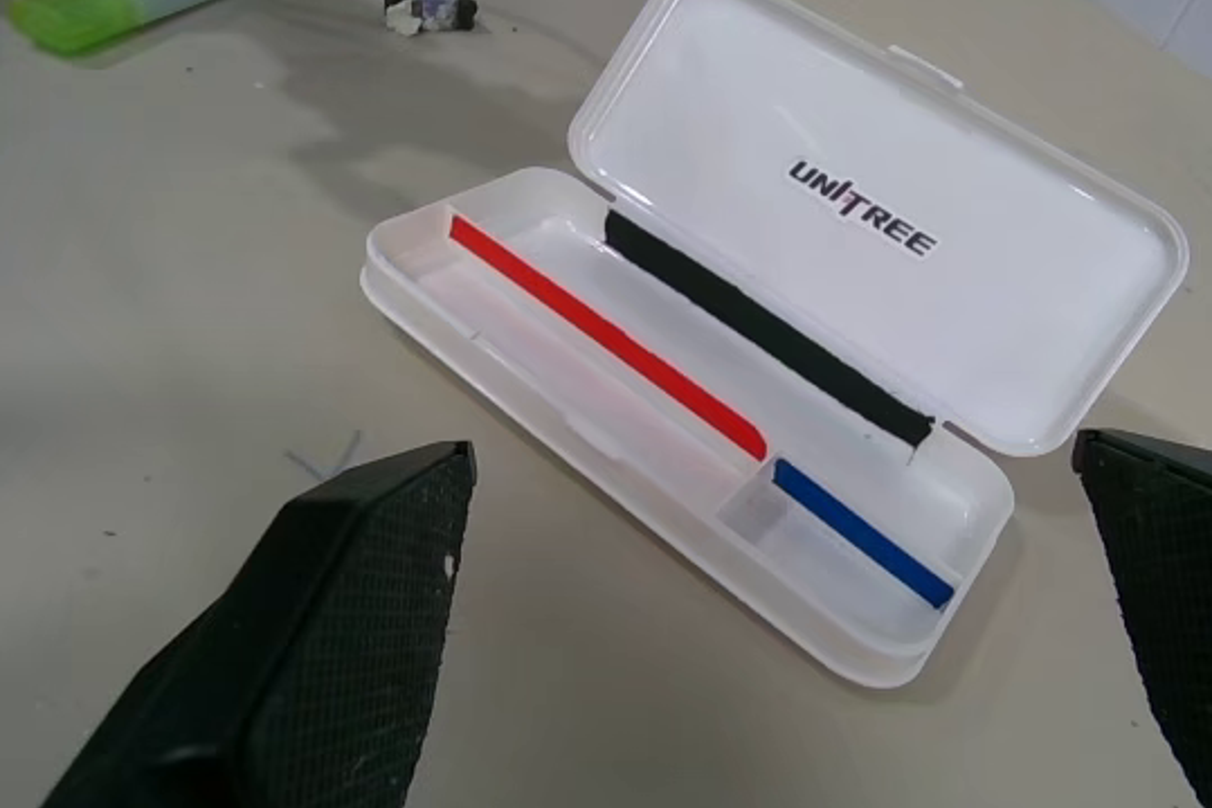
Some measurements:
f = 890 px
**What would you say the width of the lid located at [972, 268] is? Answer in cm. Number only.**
9.3

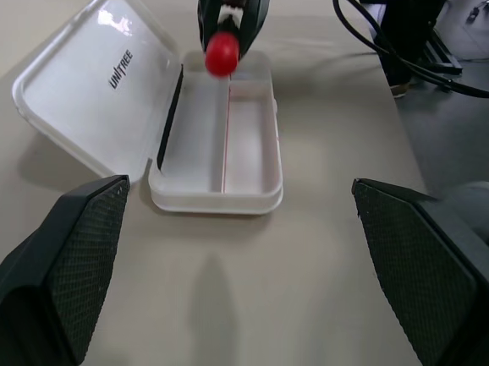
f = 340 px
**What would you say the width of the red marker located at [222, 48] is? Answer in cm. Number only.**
2.0

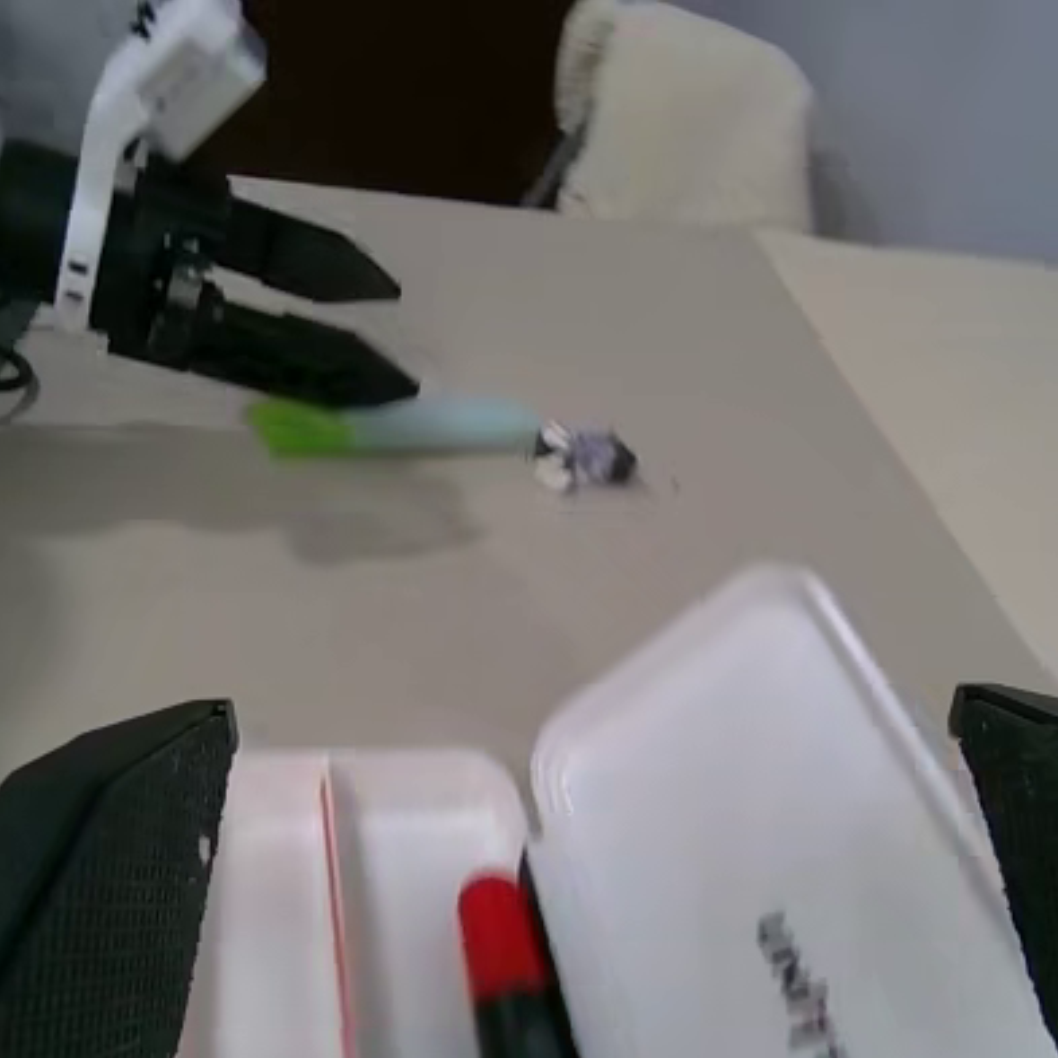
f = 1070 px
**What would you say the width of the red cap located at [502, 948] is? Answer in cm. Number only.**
1.5

